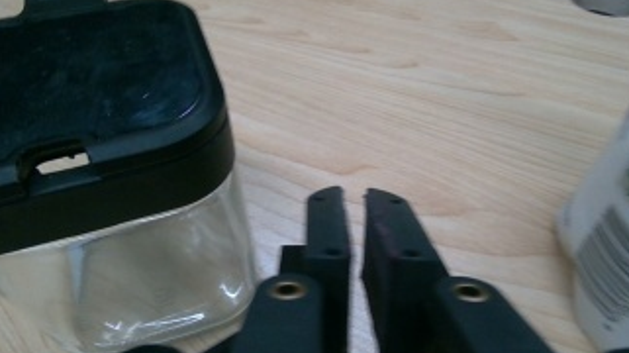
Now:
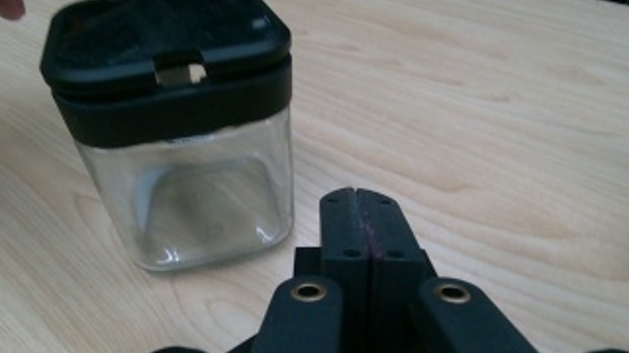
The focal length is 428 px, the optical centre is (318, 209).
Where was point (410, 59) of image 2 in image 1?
[316, 28]
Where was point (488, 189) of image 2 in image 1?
[387, 167]
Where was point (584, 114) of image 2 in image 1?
[494, 74]
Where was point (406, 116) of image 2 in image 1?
[306, 93]
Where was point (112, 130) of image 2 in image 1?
moved
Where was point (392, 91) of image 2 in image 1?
[294, 66]
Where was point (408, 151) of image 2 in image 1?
[305, 133]
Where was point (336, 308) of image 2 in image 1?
on the gripper
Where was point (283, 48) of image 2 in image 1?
moved
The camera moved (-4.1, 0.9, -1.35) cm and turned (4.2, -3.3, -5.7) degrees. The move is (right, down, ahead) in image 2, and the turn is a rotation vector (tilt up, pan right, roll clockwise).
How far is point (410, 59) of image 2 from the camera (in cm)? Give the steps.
Same point in image 1: (316, 28)
Lens distortion: small
Without the rotation = (316, 28) rotated by (-4.2, 3.3, 5.7) degrees = (356, 65)
Parallax in x = 356 - 410 = -54 px
Pixels from centre = 356 - 318 = 38 px
Depth = (focal length × move right - pixels from centre × move ahead) / parallax = (428 × (-4.1) - 38 × (-1.35)) / (-54) = (-1754.8 - (-51.3)) / (-54) = -1703.5 / (-54) = 31.5 cm
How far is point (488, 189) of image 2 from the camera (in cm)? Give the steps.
Same point in image 1: (387, 167)
Lens distortion: small
Without the rotation = (387, 167) rotated by (-4.2, 3.3, 5.7) degrees = (415, 207)
Parallax in x = 415 - 488 = -73 px
Pixels from centre = 415 - 318 = 97 px
Depth = (focal length × move right - pixels from centre × move ahead) / parallax = (428 × (-4.1) - 97 × (-1.35)) / (-73) = (-1754.8 - (-130.95)) / (-73) = -1623.85 / (-73) = 22.2 cm
